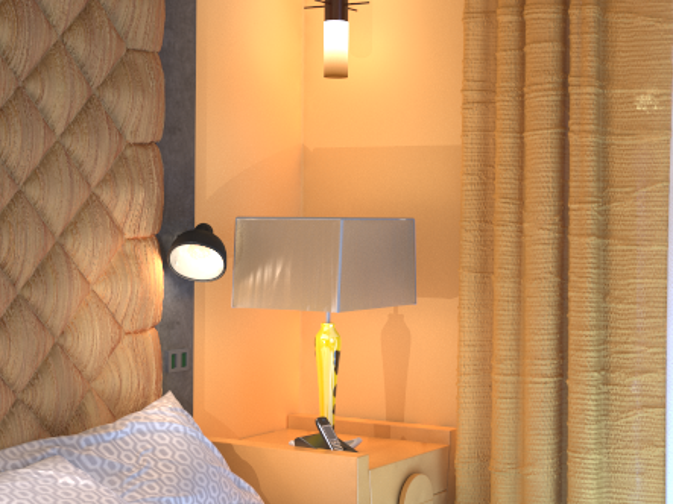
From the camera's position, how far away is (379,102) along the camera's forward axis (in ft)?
16.2

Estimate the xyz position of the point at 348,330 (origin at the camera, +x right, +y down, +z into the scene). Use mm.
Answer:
(47, 291, 5034)

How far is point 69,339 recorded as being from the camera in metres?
4.01

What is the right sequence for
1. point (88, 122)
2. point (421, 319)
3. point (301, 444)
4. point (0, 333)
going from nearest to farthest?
point (0, 333), point (88, 122), point (301, 444), point (421, 319)

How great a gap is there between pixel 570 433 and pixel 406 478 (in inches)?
22.2

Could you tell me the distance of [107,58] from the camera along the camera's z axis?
13.4 feet

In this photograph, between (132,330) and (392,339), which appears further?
(392,339)

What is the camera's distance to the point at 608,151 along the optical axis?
4305 millimetres

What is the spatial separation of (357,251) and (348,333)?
79cm

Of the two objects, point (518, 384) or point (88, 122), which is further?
point (518, 384)

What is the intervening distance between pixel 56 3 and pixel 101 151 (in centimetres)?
45

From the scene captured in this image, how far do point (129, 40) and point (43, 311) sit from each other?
0.89 meters

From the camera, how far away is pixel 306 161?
16.8 ft

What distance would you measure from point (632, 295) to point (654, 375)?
10.4 inches

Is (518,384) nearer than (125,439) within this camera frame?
No

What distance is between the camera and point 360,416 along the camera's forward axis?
5.01 m

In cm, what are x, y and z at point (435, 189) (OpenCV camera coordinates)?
(36, -23, 482)

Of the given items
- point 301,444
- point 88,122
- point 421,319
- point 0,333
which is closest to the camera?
point 0,333

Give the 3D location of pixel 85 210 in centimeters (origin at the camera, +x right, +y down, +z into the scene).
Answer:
(-74, -13, 406)

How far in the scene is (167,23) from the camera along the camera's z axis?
14.4 feet

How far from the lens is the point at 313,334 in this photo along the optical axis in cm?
512

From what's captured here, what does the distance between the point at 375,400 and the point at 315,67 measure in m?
1.27

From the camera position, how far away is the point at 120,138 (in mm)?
4161
